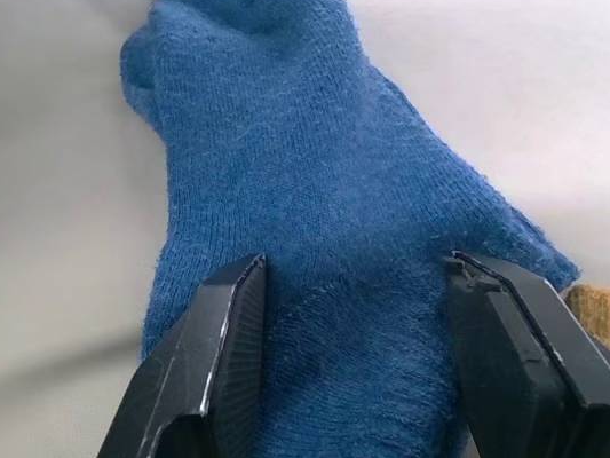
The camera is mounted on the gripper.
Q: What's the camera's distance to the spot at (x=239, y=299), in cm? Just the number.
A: 7.8
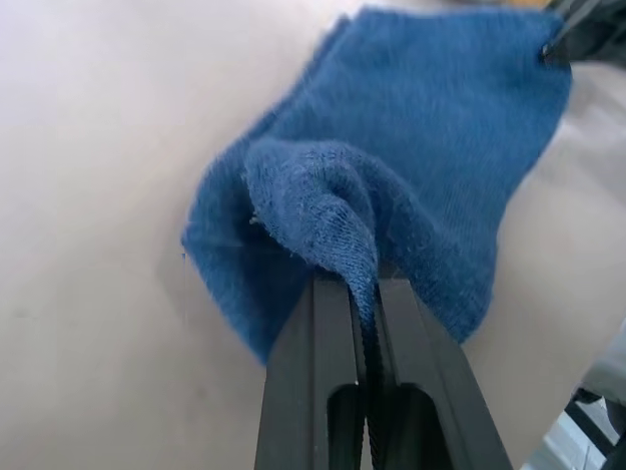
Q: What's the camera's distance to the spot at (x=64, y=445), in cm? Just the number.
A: 8.4
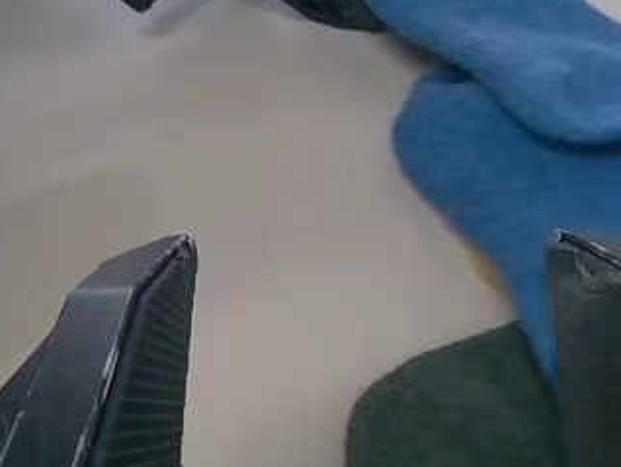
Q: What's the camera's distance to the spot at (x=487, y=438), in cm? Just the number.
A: 17.3
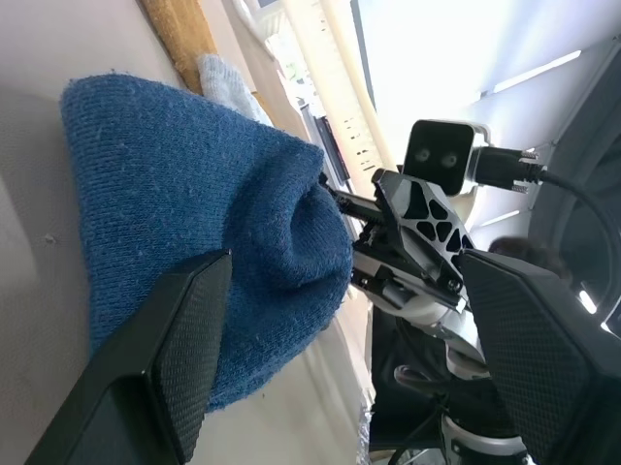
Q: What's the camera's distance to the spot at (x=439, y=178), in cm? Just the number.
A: 21.0
